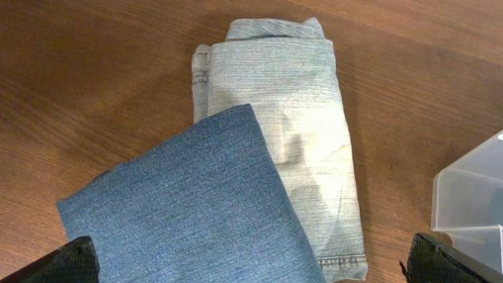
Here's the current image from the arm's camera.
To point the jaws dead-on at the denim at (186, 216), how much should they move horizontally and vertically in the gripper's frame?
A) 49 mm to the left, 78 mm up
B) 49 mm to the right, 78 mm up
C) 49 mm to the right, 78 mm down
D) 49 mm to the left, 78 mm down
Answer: D) 49 mm to the left, 78 mm down
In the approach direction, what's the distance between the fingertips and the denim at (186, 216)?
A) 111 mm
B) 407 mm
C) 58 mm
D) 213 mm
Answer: A) 111 mm
